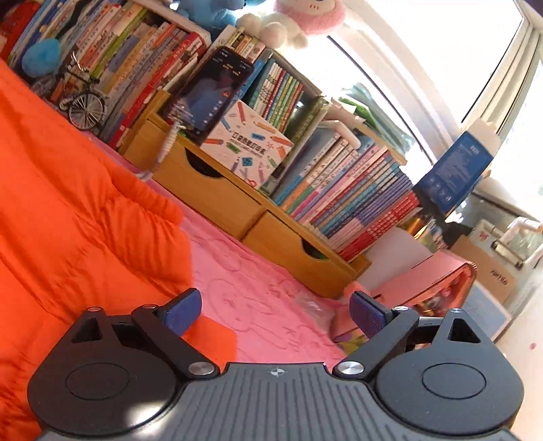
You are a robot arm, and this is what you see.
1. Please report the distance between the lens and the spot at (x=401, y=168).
About 54.9 cm.
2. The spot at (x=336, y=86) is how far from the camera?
That's 48.6 cm.
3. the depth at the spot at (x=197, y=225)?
Around 34.2 cm.
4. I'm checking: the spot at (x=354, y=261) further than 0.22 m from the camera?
Yes
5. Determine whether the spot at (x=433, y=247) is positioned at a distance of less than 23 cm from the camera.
No
